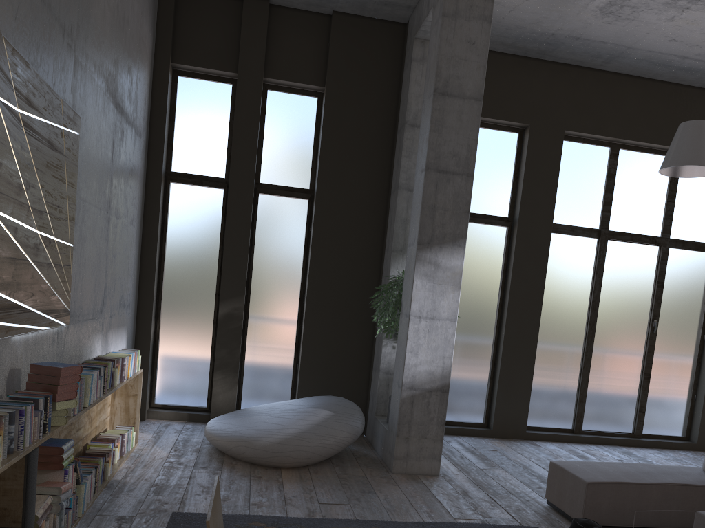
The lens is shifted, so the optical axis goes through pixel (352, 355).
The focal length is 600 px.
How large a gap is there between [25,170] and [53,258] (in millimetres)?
755

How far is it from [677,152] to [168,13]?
5639 mm

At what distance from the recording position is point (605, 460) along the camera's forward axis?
7.74 metres

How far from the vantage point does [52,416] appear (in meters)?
3.56

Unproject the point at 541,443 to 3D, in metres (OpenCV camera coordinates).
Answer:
(2.62, 1.23, 8.37)

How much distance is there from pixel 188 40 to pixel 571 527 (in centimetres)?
674

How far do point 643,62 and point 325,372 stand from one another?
18.8 feet

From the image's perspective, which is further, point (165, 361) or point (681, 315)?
point (681, 315)

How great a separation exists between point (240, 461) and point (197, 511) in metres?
1.43

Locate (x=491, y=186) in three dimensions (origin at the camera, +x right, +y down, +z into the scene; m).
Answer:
(1.90, -2.30, 8.26)

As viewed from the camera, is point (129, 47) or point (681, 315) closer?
point (129, 47)

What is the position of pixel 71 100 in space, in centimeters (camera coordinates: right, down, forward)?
(-196, -178, 423)

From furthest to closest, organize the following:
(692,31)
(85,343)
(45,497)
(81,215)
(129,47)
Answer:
(692,31) → (129,47) → (85,343) → (81,215) → (45,497)

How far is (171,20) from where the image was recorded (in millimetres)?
6924

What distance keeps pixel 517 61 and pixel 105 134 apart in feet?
17.9

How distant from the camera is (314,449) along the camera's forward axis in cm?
584

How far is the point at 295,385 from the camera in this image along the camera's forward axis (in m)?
7.90

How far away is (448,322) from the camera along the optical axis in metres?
6.08

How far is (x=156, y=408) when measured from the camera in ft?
25.1

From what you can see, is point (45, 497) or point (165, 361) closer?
point (45, 497)

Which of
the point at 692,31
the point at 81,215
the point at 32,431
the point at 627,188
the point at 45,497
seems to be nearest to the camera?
the point at 32,431

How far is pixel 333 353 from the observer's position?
764 centimetres

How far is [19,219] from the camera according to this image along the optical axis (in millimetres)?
3335
